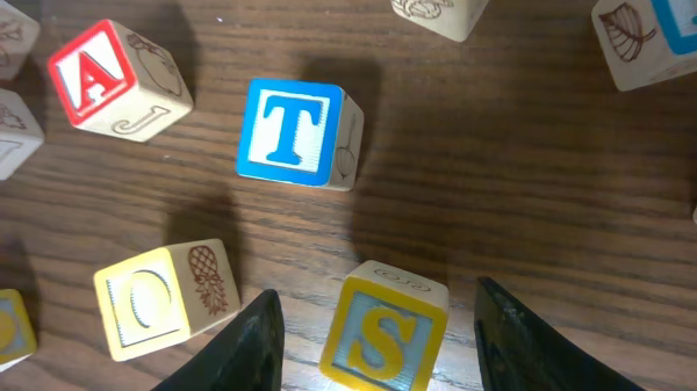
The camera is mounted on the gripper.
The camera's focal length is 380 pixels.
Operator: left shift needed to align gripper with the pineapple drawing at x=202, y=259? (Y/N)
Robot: Y.
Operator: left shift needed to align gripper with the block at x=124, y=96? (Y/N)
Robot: Y.
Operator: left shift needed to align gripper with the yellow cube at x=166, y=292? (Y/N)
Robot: Y.
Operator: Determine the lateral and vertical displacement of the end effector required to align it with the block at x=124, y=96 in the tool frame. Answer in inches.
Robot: 3.2 inches left, 1.8 inches up.
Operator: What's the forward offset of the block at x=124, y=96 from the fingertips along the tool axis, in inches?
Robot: Approx. 2.1 inches.
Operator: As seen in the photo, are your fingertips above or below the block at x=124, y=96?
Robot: Below.
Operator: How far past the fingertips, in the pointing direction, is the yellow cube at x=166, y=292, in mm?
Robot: Approx. 19 millimetres.
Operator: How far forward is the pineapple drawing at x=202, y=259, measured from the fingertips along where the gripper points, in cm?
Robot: Approx. 3.4 centimetres.
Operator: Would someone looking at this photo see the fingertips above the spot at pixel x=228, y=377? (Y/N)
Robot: Y.
